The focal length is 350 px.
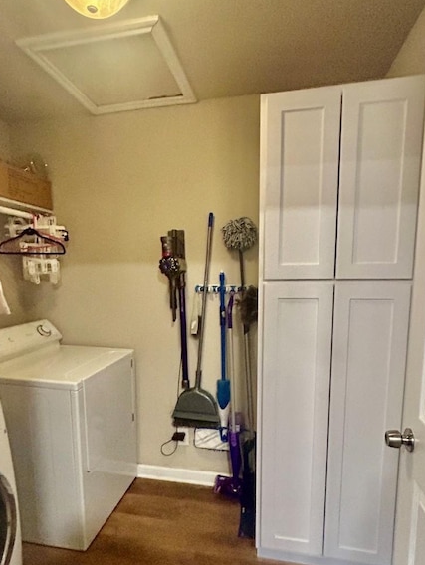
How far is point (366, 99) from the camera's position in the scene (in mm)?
1506

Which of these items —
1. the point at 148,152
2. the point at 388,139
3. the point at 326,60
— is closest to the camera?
the point at 388,139

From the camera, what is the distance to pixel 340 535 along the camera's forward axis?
1545 millimetres

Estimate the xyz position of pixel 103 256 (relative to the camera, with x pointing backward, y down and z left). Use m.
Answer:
(-2.34, -0.16, 0.73)

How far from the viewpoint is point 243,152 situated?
2.19 meters

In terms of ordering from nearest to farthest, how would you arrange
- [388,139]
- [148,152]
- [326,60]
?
[388,139], [326,60], [148,152]

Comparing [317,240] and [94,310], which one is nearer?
[317,240]

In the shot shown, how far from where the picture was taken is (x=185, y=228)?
2.25 m

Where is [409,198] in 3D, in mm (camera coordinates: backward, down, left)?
(-1485, -321, -784)

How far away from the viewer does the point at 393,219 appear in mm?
1500

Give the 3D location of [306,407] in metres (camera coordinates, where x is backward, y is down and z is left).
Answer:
(-1.56, 0.58, -0.42)

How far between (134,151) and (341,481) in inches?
85.6

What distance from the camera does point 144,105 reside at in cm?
221

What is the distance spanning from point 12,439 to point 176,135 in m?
1.94

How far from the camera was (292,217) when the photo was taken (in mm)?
1572

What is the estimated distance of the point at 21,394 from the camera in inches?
64.3

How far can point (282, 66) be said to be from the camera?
6.23ft

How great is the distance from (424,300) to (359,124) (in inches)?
34.9

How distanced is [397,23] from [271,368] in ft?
5.04

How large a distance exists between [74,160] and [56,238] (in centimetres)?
56

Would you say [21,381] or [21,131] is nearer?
[21,381]

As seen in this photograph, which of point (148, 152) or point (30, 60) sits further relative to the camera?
point (148, 152)

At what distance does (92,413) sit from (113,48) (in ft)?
5.63
